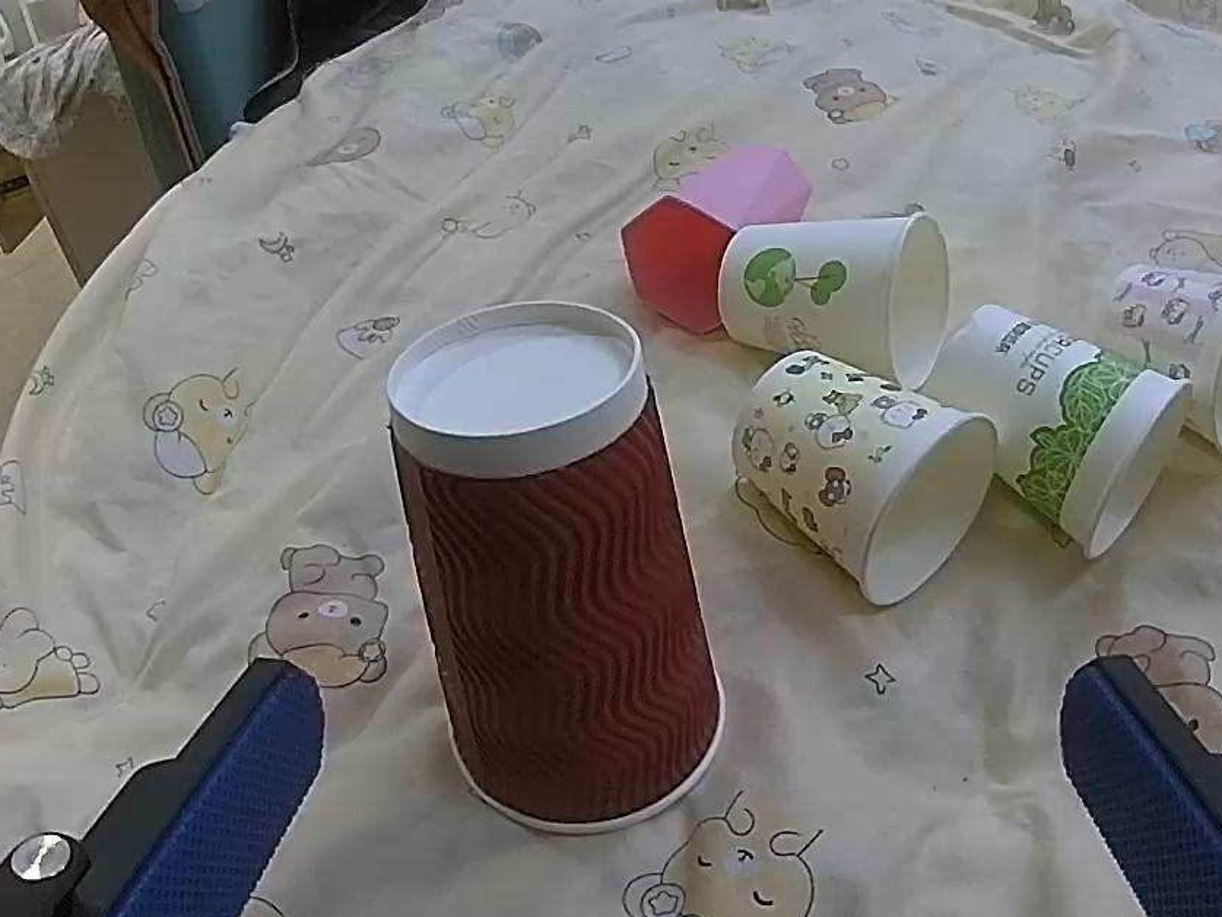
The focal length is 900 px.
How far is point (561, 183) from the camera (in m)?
0.515
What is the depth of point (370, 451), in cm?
35.7
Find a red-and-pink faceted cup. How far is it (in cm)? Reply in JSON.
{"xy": [713, 234], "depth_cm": 37.9}
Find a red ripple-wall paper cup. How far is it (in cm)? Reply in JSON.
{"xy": [558, 580], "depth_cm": 19.2}
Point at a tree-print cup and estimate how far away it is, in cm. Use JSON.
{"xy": [838, 295], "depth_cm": 33.3}
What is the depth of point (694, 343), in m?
0.395
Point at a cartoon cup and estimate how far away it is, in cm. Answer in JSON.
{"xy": [857, 467], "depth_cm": 26.8}
